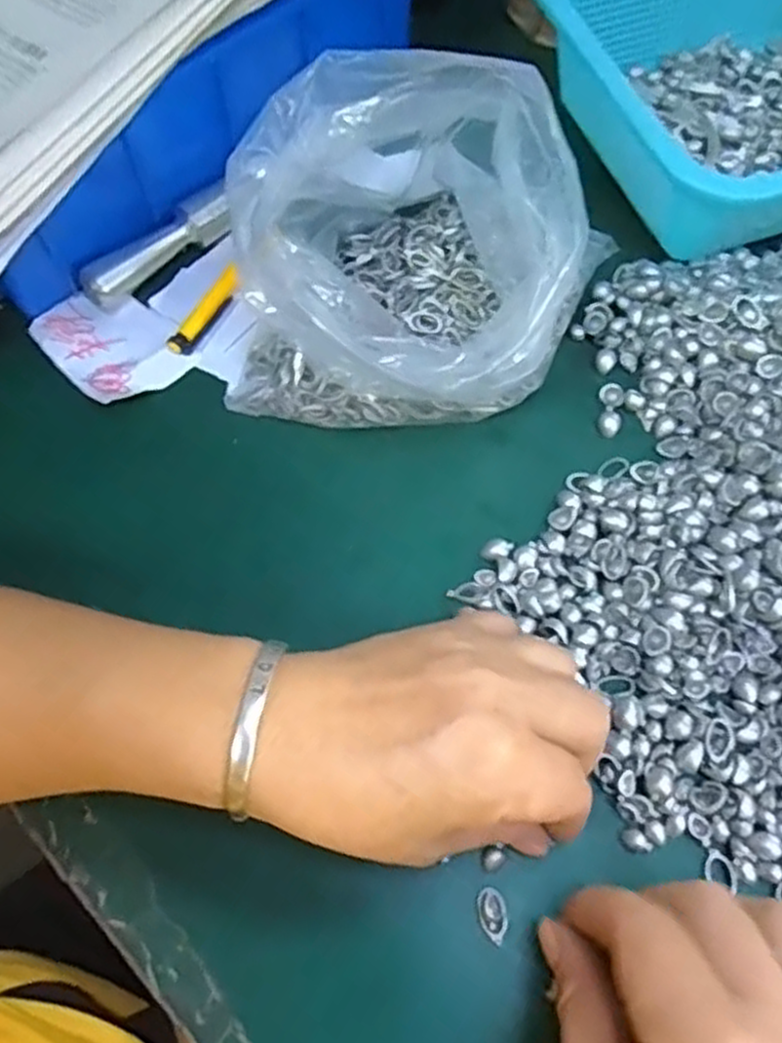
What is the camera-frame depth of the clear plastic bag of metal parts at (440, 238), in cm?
32.7
